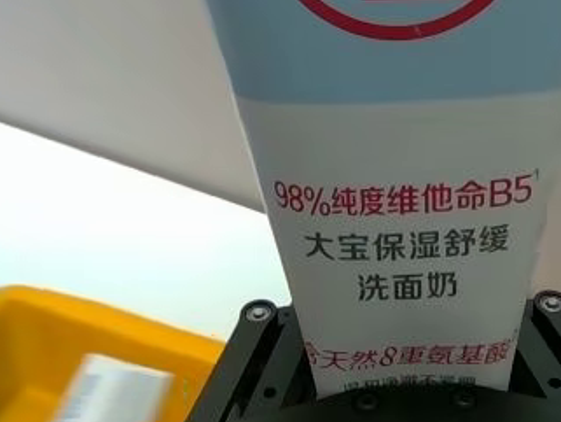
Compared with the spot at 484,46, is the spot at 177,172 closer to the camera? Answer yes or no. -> no
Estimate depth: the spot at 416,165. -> 3.7 inches
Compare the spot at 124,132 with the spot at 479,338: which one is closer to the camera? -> the spot at 479,338
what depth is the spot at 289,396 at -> 5.3 inches
